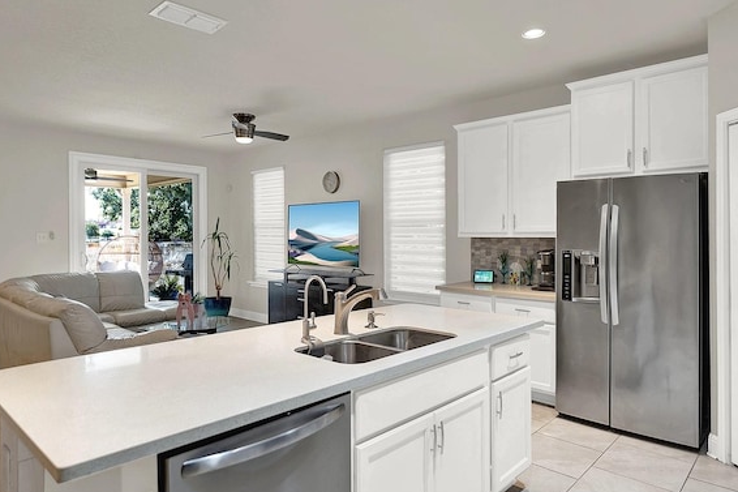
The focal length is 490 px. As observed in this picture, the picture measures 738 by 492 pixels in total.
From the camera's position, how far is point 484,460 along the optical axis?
2148 mm

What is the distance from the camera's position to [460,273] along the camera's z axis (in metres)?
4.93

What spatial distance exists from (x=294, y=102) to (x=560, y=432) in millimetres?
3739

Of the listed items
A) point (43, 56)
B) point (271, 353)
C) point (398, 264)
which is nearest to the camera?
point (271, 353)

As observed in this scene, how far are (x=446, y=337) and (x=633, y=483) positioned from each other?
1.43 meters

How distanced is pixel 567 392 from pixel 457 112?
2.88m

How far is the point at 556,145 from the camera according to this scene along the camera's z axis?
12.7 ft

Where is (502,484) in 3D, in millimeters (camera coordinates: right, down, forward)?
(625, 1113, 2275)

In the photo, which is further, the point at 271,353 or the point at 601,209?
the point at 601,209

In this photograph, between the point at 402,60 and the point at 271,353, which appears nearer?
the point at 271,353

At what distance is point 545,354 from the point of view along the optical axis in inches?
145

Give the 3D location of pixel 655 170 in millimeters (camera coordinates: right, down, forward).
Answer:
(1933, -510, 3260)

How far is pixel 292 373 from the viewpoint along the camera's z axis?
160 cm

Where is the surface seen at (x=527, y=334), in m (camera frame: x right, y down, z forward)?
(0.81, 0.45, 2.49)

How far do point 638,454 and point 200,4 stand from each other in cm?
372

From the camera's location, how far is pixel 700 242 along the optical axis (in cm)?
294

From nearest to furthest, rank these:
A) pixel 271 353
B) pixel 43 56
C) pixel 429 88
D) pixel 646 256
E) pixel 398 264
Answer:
1. pixel 271 353
2. pixel 646 256
3. pixel 43 56
4. pixel 429 88
5. pixel 398 264

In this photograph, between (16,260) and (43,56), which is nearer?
(43,56)

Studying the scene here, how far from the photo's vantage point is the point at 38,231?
619 centimetres

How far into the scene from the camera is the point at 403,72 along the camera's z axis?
3993mm

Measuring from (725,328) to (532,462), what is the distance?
1.38 metres

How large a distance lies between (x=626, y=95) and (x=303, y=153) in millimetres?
4311

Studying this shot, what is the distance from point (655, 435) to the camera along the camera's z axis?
309 cm
